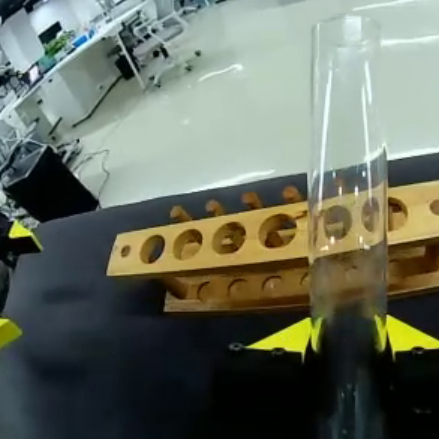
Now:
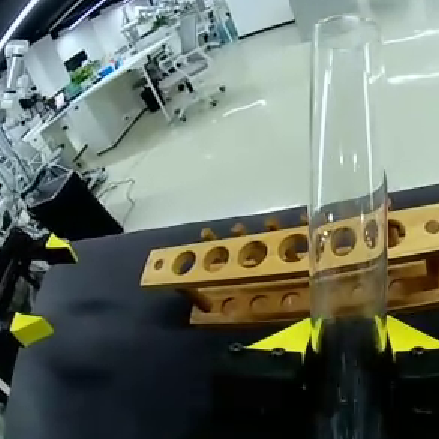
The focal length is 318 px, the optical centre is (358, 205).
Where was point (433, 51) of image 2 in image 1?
[416, 16]
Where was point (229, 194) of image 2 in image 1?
[205, 160]
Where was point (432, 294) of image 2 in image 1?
[430, 278]
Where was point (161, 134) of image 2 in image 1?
[135, 101]
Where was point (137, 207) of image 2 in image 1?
[112, 178]
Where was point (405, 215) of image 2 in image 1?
[407, 192]
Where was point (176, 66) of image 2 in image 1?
[151, 32]
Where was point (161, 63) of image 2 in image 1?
[135, 29]
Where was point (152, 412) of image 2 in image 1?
[132, 411]
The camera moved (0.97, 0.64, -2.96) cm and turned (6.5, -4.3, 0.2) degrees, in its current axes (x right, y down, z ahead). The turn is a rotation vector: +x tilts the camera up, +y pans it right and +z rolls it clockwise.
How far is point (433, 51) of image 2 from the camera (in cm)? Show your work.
Match in image 1: (416, 16)
Lens distortion: too large to triangulate
Estimated depth ≈ 255.1 cm
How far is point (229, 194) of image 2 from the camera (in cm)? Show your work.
Match in image 1: (205, 160)
Lens distortion: too large to triangulate
Estimated depth ≈ 165.4 cm
